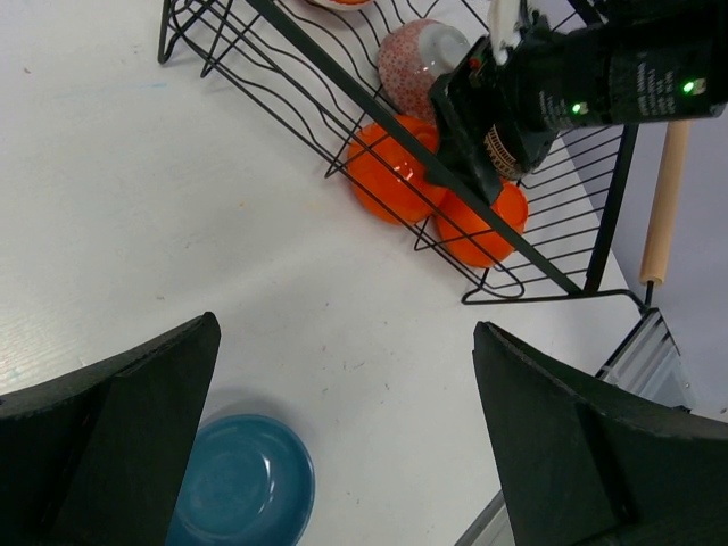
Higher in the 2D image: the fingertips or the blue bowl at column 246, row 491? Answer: the fingertips
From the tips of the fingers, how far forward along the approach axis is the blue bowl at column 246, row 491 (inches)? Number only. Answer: 0.4
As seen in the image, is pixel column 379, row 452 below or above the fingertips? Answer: below
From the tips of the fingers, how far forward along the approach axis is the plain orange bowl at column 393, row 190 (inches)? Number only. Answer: 9.6
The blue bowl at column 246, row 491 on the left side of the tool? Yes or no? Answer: yes
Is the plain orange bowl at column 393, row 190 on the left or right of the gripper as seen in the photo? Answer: right
